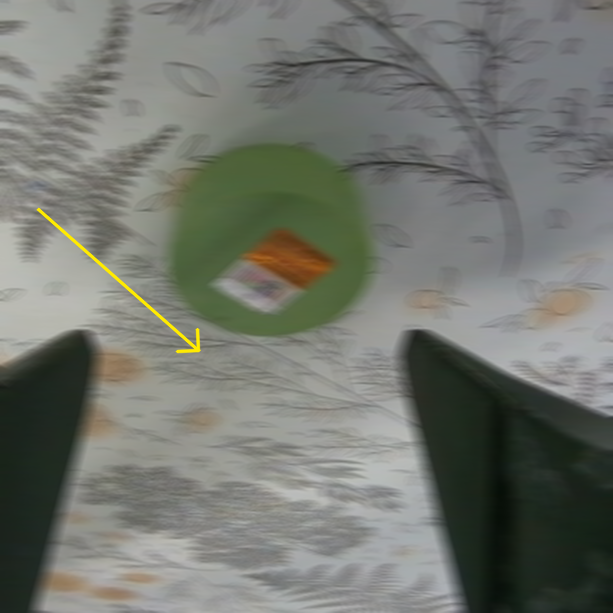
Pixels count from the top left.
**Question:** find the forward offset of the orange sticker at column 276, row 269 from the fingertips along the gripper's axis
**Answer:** 6 mm

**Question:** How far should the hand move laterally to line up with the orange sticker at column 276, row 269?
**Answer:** 8 mm right

